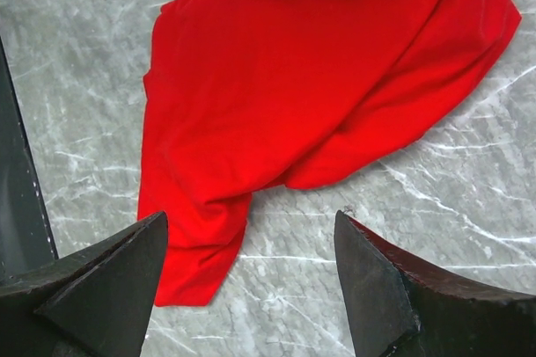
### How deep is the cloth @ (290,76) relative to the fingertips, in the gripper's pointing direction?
15.4 centimeters

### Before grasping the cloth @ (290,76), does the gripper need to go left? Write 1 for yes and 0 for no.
0

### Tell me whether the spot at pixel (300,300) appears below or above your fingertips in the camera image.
below

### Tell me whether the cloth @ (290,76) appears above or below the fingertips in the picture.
above

